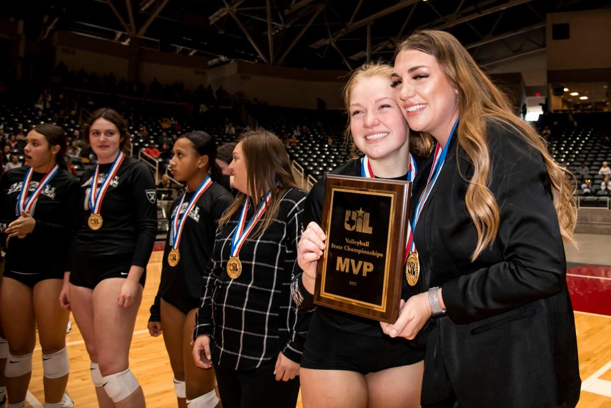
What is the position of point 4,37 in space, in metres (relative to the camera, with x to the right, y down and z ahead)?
(-11.05, -6.09, 17.30)

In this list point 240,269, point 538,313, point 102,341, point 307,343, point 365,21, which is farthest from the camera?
point 365,21

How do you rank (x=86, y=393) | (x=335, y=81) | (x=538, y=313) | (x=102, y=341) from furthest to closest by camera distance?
(x=335, y=81)
(x=86, y=393)
(x=102, y=341)
(x=538, y=313)

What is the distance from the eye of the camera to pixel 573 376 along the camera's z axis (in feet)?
3.59

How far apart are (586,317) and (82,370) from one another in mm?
4998

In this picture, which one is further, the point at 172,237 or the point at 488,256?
the point at 172,237

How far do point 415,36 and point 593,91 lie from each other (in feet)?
76.5

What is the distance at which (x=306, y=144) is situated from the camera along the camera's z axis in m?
18.2

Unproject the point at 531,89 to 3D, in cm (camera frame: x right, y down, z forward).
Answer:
(1157, -586, 2414)

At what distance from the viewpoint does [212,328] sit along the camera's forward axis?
1969 mm

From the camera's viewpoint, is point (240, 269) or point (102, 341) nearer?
point (240, 269)

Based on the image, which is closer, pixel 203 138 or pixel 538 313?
pixel 538 313

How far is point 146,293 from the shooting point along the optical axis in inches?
239

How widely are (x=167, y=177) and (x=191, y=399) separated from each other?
30.2 feet

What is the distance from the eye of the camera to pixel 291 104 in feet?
76.1

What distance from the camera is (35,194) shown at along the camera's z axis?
279 centimetres

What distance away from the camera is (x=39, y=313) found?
2688 mm

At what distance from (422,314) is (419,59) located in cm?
64

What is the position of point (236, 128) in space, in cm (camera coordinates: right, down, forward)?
(-270, -293, 1844)

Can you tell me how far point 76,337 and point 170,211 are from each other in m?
2.44

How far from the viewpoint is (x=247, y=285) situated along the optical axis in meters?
1.82

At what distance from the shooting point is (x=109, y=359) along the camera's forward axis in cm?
226

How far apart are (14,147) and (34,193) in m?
8.16
